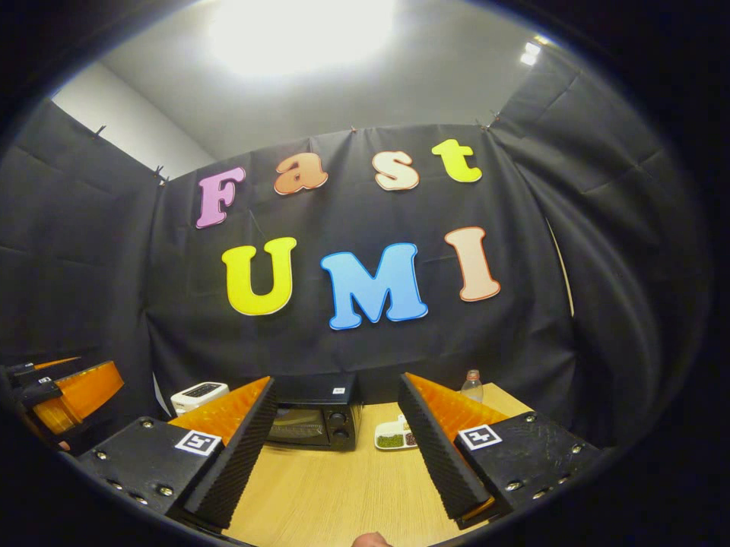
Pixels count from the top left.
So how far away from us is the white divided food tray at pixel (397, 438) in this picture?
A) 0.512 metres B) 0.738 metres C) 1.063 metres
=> A)
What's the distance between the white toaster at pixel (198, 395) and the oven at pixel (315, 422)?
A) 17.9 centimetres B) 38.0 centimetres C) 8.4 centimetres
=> B)
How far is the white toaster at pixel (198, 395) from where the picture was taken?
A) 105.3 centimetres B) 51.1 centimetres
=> B)
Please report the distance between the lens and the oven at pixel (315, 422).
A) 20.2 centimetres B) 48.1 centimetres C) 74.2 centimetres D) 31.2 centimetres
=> B)
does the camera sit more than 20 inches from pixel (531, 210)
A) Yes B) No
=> A)
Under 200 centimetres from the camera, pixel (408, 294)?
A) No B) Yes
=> B)
